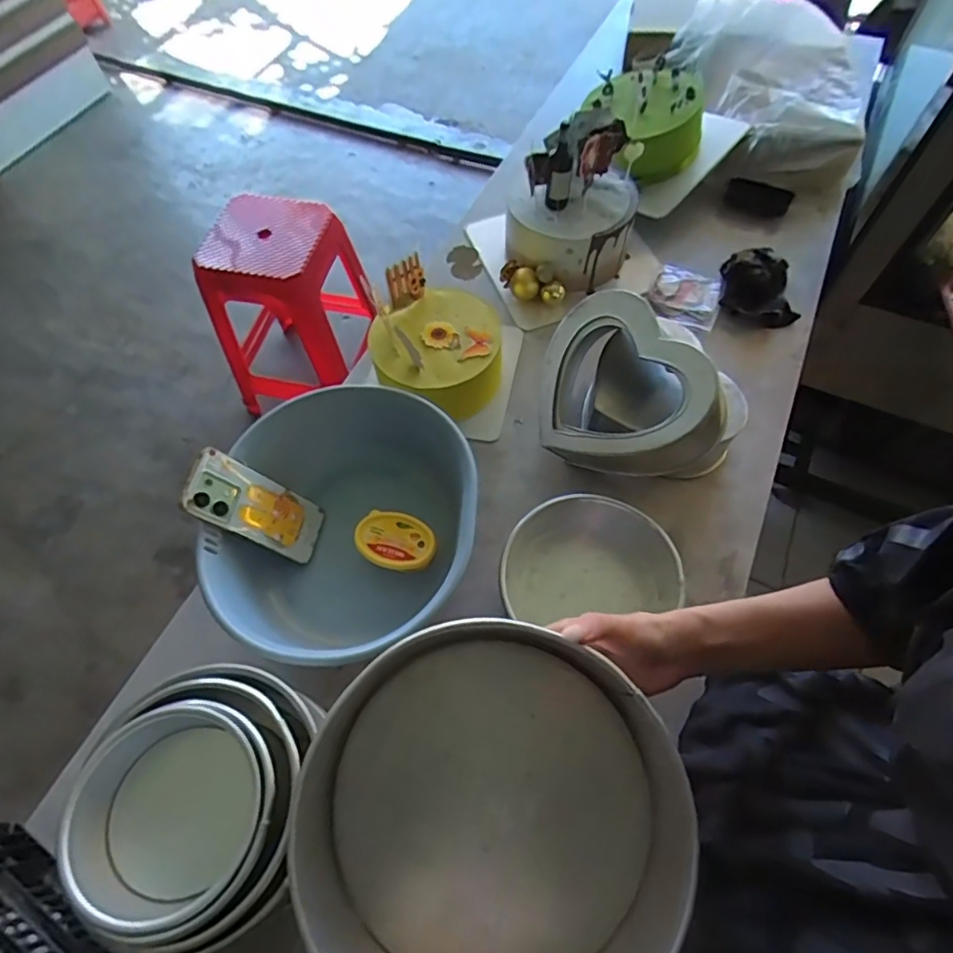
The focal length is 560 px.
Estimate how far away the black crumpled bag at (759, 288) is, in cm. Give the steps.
Edges: (768, 247), (768, 328)
Physical span parallel to the image plane ≈ 12.3 cm
Apparent span = 328 − 247 = 81 px
Depth = focal length × physical span ÷ apparent span = 560 × 12.3 ÷ 81 = 85.0 cm
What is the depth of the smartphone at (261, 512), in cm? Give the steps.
Edges: (189, 475), (317, 539)
Physical span parallel to the image plane ≈ 16.2 cm
Apparent span = √((317 − 189)² + (539 − 475)²) = 143 px
Depth = focal length × physical span ÷ apparent span = 560 × 16.2 ÷ 143 = 63.4 cm
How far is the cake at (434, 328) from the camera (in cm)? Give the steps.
Edges: (373, 320), (500, 385)
Physical span parallel to the image plane ≈ 19.1 cm
Apparent span = √((500 − 373)² + (385 − 320)²) = 143 px
Depth = focal length × physical span ÷ apparent span = 560 × 19.1 ÷ 143 = 74.8 cm
